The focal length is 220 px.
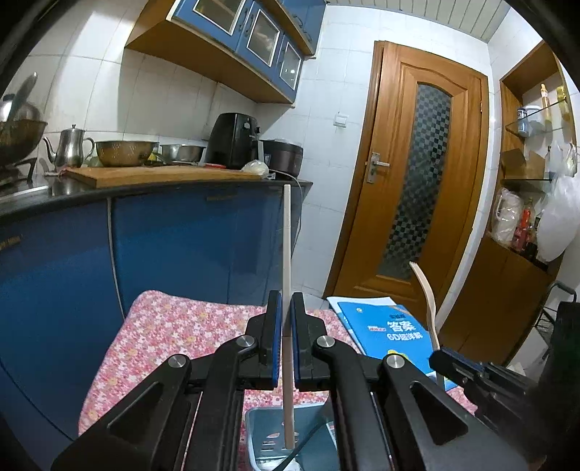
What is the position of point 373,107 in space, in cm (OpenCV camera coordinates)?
(51.2, -82.2, 111.4)

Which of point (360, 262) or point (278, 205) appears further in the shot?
point (360, 262)

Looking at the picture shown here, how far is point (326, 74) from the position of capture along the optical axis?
1205mm

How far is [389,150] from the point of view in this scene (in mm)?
1123

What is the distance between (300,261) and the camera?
160.0 centimetres

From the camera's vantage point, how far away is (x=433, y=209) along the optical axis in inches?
45.64

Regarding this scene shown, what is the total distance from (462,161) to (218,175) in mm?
1390

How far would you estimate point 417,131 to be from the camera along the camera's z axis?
105.7 centimetres

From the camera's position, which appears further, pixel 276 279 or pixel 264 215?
pixel 276 279

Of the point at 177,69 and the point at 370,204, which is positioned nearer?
the point at 177,69

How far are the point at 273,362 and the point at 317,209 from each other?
4.714 ft

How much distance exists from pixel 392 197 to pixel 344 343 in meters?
1.296

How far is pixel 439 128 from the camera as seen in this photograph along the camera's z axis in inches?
39.71

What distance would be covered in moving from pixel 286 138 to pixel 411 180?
2.832 ft

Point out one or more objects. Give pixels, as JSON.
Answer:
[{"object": "thin pale chopstick", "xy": [286, 254]}]

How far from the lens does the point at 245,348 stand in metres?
0.076

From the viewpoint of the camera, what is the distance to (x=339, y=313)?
1.439 ft

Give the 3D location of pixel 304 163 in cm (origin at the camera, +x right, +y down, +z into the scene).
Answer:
(10.2, -52.4, 142.6)
